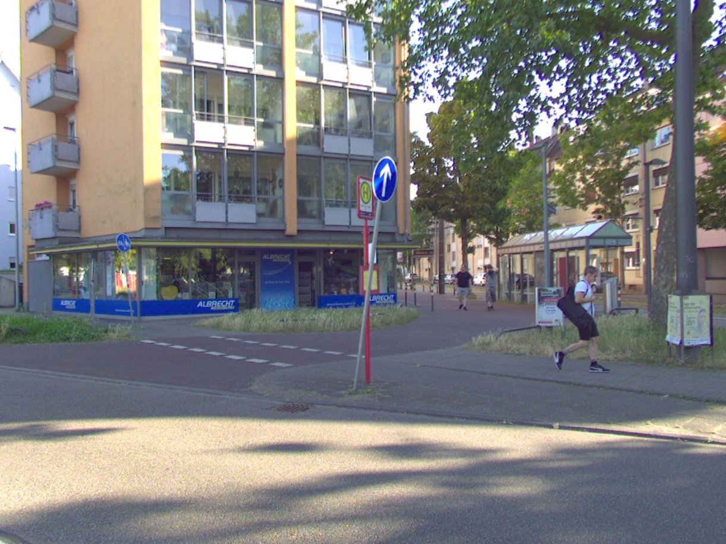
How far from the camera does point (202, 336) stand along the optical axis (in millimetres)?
15793

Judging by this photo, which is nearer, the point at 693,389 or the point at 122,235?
the point at 693,389

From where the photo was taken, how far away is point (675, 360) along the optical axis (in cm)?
1092

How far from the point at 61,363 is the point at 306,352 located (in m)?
4.98

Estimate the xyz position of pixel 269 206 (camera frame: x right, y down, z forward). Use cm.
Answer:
(-365, -249, 2279)

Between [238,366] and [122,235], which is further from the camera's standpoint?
[122,235]

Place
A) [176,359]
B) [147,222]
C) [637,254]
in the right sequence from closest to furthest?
[176,359]
[147,222]
[637,254]

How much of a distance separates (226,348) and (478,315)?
433 inches

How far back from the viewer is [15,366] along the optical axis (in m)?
10.7

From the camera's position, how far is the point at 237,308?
21814 millimetres

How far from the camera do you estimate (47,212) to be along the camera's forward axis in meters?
22.7

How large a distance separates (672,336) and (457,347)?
4.20 metres

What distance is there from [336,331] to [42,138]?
690 inches

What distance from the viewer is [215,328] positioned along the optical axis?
17.7 m

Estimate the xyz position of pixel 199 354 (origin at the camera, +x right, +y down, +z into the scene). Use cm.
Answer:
(-348, 172, 1231)

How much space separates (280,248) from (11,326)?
967 centimetres

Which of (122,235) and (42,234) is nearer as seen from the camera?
(122,235)

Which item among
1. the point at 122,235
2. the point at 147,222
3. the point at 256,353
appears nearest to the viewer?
the point at 256,353

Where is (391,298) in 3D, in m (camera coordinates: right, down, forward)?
(1.15, 1.09, 25.31)

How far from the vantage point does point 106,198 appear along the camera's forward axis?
71.0ft

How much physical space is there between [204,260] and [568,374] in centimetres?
2058

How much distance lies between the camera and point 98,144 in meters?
22.0

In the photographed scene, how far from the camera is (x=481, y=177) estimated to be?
30.9 metres
